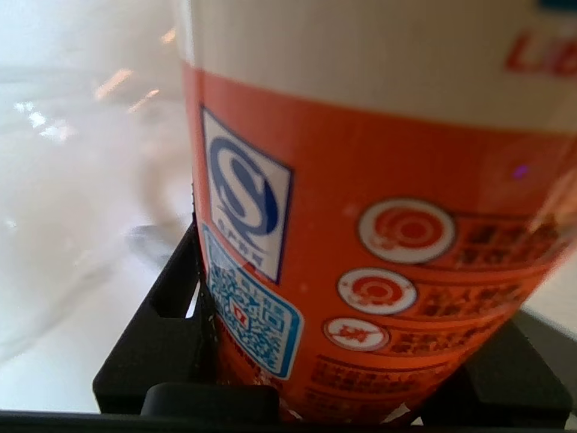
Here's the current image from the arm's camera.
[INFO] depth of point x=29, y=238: 38.6 cm
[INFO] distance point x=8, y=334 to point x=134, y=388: 43.7 cm
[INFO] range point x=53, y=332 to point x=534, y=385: 48.0 cm
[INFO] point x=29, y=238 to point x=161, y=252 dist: 13.7 cm
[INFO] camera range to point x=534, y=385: 7.7 cm
